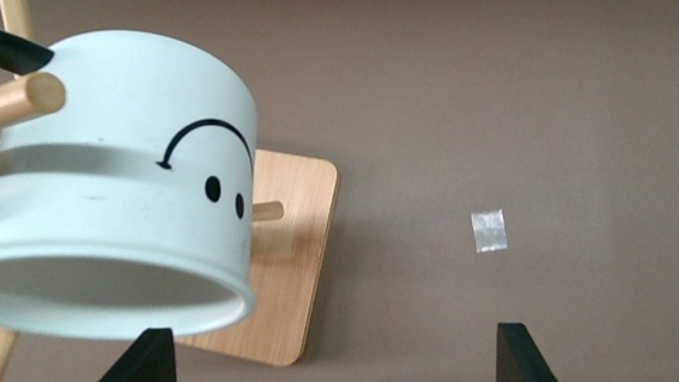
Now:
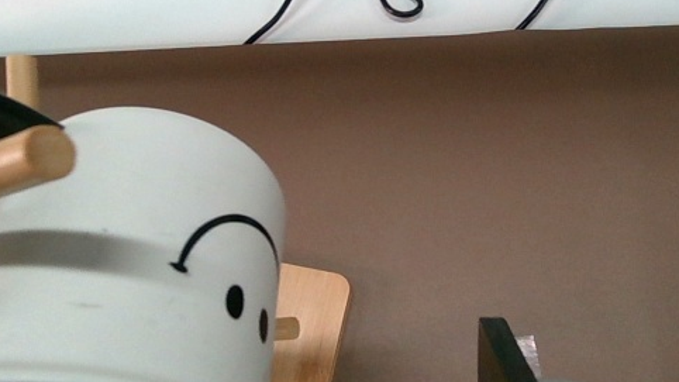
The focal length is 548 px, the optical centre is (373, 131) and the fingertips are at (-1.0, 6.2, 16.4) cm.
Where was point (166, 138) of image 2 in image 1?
[144, 59]
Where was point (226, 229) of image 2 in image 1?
[201, 131]
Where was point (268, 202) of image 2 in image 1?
[238, 106]
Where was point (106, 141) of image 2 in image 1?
[92, 64]
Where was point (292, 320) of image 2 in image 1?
[276, 203]
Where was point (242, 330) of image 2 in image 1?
[221, 210]
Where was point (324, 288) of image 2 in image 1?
[314, 173]
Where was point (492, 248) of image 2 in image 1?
[467, 134]
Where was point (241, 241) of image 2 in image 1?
[215, 141]
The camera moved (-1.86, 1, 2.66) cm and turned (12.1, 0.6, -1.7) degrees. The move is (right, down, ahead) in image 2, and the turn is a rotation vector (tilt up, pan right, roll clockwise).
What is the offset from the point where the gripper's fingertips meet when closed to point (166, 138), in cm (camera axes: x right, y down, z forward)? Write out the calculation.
In image 1: (144, 59)
Lens distortion: small
With the camera's turn undone = (144, 59) rotated by (-12.1, -0.6, 1.7) degrees = (139, 168)
Shift in y = 168 − 138 = 30 px
Pixels from centre = 168 − 131 = 37 px
Depth = (focal length × move down − pixels from centre × move ahead) / shift = (548 × 1 − 37 × 2.66) / 30 = (548 − 98.42) / 30 = 449.58 / 30 = 15.0 cm
Right of the camera = (x − centre x) × depth / focal length = (166 − 373) × 15.0 / 548 = -5.7 cm
Down from the camera = (y − centre y) × depth / focal length = (138 − 131) × 15.0 / 548 = 0.2 cm
From the fingertips = (right, down, depth) − fingertips = (-5.7, 0.2, 15.0) − (-1.0, 6.2, 16.4) = (-4.7, -6.0, -1.4) cm
Would the fingertips close on that exact spot? no
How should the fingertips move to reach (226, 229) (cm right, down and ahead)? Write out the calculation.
In image 1: (201, 131)
Lens distortion: small
With the camera's turn undone = (201, 131) rotated by (-12.1, -0.6, 1.7) degrees = (189, 243)
Shift in x = 189 − 226 = -37 px
Pixels from centre = 189 − 373 = -184 px
Depth = (focal length × move right − pixels from centre × move ahead) / shift = (548 × (-1.86) − (-184) × 2.66) / (-37) = (-1019.28 − (-489.44)) / (-37) = -529.84 / (-37) = 14.3 cm
Right of the camera = (x − centre x) × depth / focal length = (226 − 373) × 14.3 / 548 = -3.8 cm
Down from the camera = (y − centre y) × depth / focal length = (229 − 131) × 14.3 / 548 = 2.6 cm
From the fingertips = (right, down, depth) − fingertips = (-3.8, 2.6, 14.3) − (-1.0, 6.2, 16.4) = (-2.8, -3.6, -2.1) cm
Would the fingertips close on that exact spot? no
